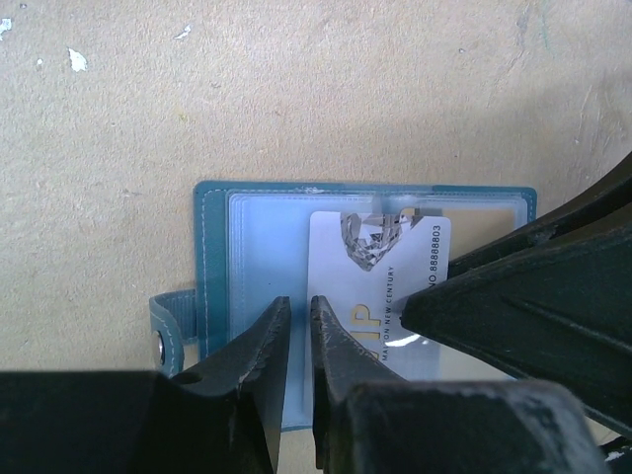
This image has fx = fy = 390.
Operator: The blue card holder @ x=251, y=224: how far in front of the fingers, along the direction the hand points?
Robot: 0.021 metres
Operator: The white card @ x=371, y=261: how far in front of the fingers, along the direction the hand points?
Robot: 0.015 metres
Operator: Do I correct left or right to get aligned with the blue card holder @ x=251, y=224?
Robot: left
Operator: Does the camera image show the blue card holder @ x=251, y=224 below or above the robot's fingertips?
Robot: above
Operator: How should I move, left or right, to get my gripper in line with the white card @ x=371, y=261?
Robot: right
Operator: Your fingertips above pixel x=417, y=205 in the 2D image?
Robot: no
